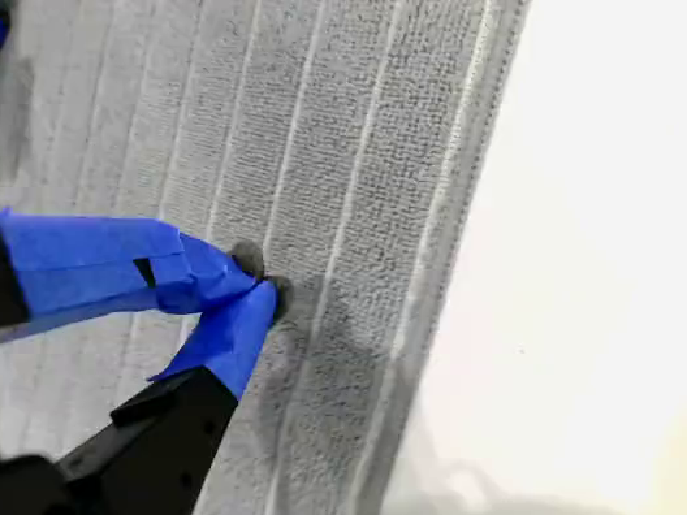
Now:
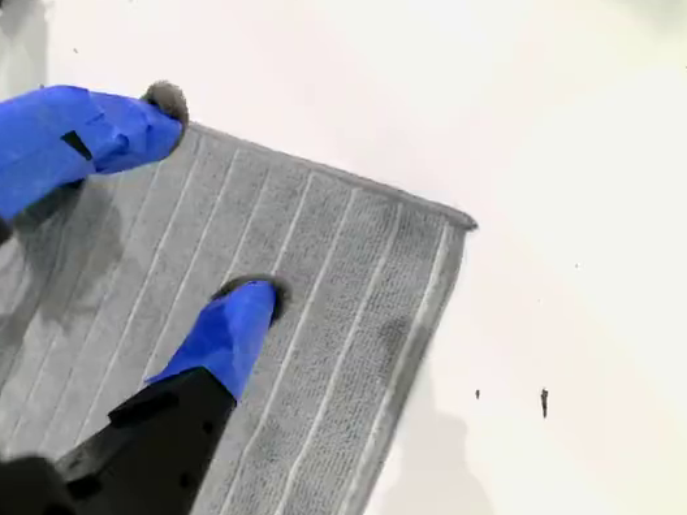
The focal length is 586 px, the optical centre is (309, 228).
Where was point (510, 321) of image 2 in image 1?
out of view
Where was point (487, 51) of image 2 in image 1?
out of view
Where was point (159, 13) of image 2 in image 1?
out of view
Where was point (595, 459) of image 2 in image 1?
out of view
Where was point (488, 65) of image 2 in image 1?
out of view
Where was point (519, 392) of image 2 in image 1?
out of view
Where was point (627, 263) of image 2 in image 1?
out of view
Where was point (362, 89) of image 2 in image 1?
out of view
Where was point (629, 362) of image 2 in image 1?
out of view
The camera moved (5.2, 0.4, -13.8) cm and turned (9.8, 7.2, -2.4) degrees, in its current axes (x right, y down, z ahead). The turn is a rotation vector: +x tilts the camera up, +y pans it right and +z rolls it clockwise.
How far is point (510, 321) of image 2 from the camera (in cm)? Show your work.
In image 1: out of view, so can't triangulate
Depth by eye: about 21.5 cm
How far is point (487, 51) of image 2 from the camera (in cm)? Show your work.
In image 1: out of view, so can't triangulate
Depth by eye: about 24.1 cm
